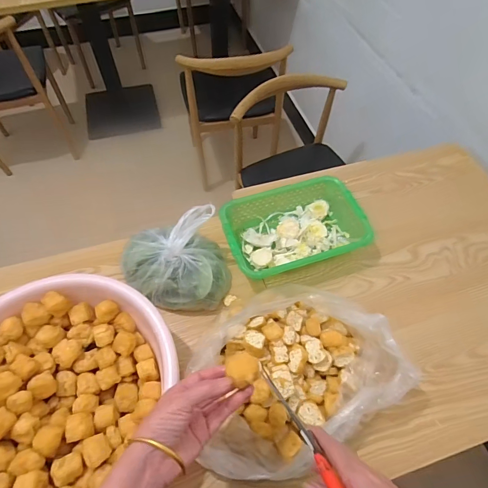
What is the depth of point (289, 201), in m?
0.695
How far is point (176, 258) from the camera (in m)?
0.598
